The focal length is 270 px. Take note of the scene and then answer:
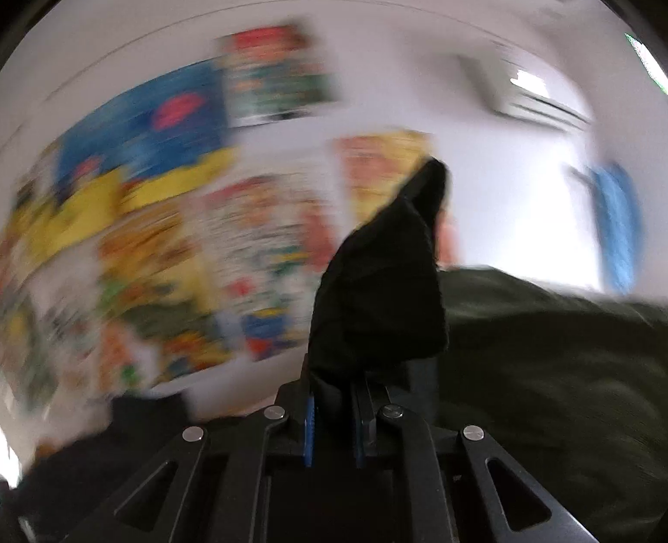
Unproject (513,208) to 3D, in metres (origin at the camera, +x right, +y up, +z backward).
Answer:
(0.602, 0.223, -0.727)

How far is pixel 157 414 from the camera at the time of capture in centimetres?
41.8

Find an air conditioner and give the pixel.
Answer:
(530, 98)

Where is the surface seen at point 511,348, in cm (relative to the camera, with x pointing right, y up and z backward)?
(19.1, -7.9, -22.8)

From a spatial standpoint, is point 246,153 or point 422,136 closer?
point 246,153

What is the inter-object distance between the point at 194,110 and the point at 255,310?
483 mm

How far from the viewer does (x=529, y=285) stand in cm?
31.3

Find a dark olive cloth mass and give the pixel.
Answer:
(552,380)

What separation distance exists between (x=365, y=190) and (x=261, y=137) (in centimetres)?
26.1

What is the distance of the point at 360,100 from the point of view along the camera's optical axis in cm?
56.8

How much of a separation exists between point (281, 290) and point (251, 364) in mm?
174

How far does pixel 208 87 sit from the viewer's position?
46.3 centimetres

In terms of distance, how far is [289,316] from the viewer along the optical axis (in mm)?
546

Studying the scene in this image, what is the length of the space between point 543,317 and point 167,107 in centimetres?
79.3

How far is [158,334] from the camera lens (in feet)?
1.533

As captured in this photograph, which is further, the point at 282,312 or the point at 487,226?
the point at 487,226

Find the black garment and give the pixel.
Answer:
(379,302)

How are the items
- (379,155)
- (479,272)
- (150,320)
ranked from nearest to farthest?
1. (479,272)
2. (150,320)
3. (379,155)

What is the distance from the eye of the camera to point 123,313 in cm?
44.1

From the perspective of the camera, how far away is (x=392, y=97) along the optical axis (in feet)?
1.940
